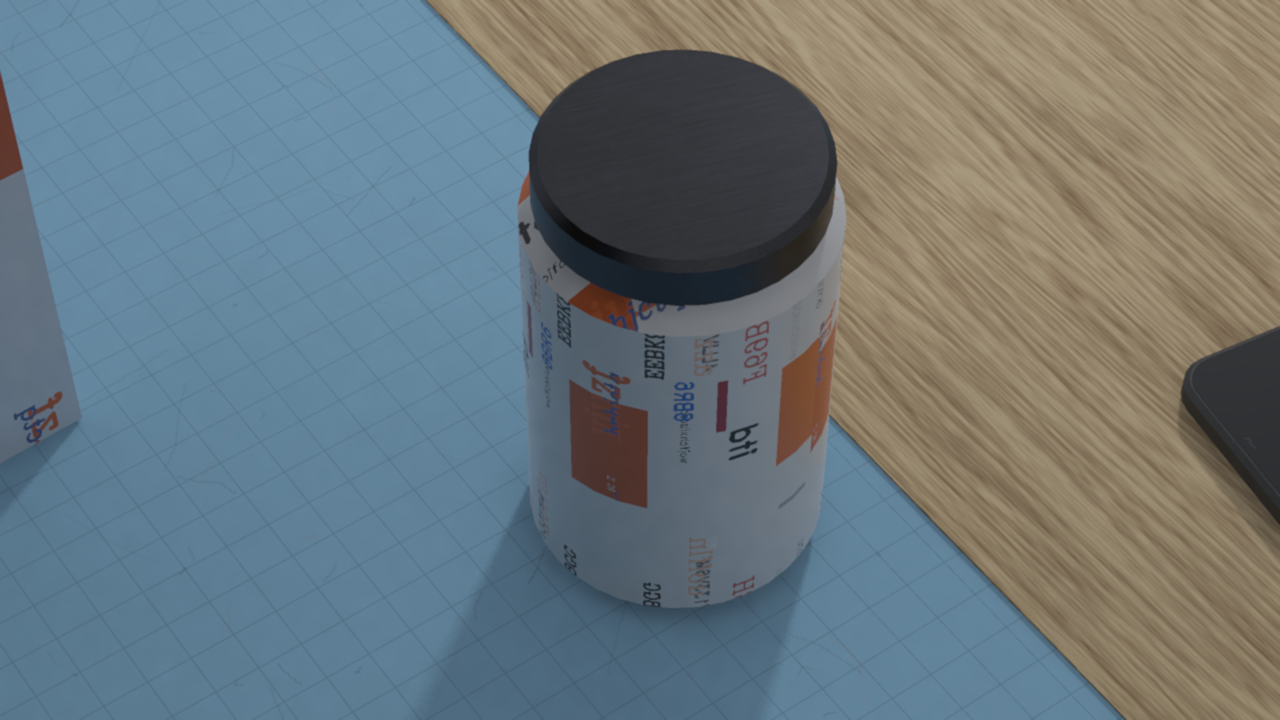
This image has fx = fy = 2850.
Guess how far the jar near (679, 324) is from the lens. I need it in cm. Answer: Somewhere near 63.5 cm.
The surface at (0, 327) is how far from the camera in cm? Answer: Approximately 71.8 cm.
Given 49 cm, is the surface at (736, 246) nearer the camera than that? True or false? Answer: False
Checking: how far is the surface at (1269, 331) from my camera right now in cm? Answer: Roughly 77.2 cm.
For the log: distance between the surface at (1269, 331) and the jar near (679, 324) in cm? Answer: Just about 21.2 cm.
What's the distance from my viewpoint to the surface at (553, 389) in cm? Answer: That's 67.3 cm.
Depth reading at the surface at (571, 444) in cm? Answer: Around 68.1 cm.
At what distance from the camera does the surface at (954, 343) appear in cm? Answer: The depth is 77.9 cm.
